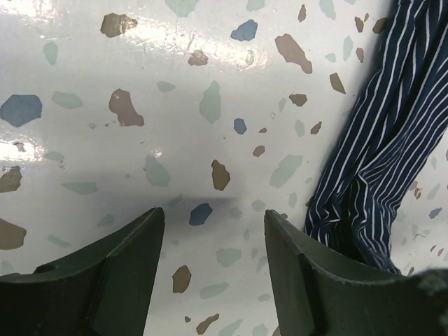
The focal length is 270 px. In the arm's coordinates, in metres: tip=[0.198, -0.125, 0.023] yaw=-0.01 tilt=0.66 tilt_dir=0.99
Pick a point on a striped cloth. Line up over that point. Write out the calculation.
Striped cloth: at (395, 126)
Where the gripper would land: (204, 204)
Offset right in the image: about 0.126 m
Offset up in the image: about 0.043 m
Image right, in the arm's axes = (cos(yaw), sin(yaw)) = (cos(-0.01), sin(-0.01)) = (1.000, -0.010)
Image up, in the arm's axes = (-sin(yaw), cos(yaw)) = (0.010, 1.000)
Move = offset right * image right + offset up * image up = 0.126 * (1.000, -0.010) + 0.043 * (0.010, 1.000) = (0.126, 0.042) m
Goal = tip + move = (0.198, -0.125) + (0.126, 0.042) = (0.324, -0.083) m
Distance to move = sqrt(0.126^2 + 0.042^2) = 0.133 m
Lined up before moving (within 0.02 m)? 0.133 >= 0.02, so no
